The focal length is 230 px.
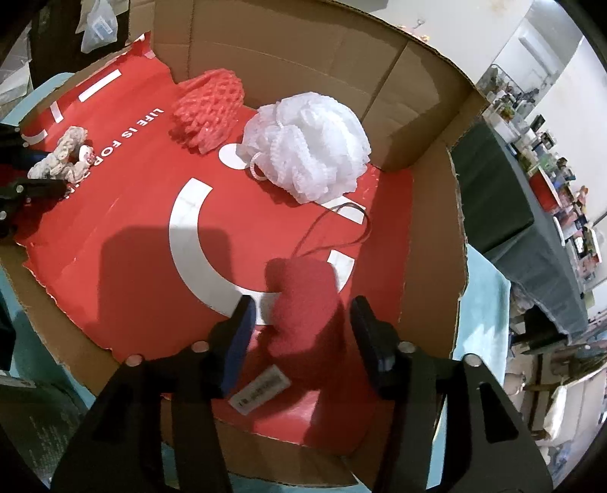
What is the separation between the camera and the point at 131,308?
0.106 metres

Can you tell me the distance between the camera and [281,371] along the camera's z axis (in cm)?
10.6

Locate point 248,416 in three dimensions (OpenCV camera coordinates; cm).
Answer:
(-2.9, 9.5, 9.9)

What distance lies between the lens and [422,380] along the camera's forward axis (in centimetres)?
5.8

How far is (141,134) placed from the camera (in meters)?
0.166

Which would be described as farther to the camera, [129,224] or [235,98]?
[235,98]

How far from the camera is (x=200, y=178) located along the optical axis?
0.162 metres

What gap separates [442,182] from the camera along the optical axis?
0.470ft

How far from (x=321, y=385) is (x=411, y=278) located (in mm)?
85

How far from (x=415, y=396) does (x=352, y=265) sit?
119 millimetres

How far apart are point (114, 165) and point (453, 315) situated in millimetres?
255

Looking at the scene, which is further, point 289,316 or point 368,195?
point 368,195

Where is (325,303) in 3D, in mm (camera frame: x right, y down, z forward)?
(12, 31, 117)

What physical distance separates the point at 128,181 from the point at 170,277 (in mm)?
91

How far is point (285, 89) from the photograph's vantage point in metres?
0.193

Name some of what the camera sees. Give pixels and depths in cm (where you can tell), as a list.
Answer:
- box (429, 235): 13.7 cm
- cluttered dark table (531, 182)
- dark red plush heart (304, 303): 11.4 cm

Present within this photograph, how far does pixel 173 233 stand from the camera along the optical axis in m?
0.136

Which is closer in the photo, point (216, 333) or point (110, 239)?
point (216, 333)
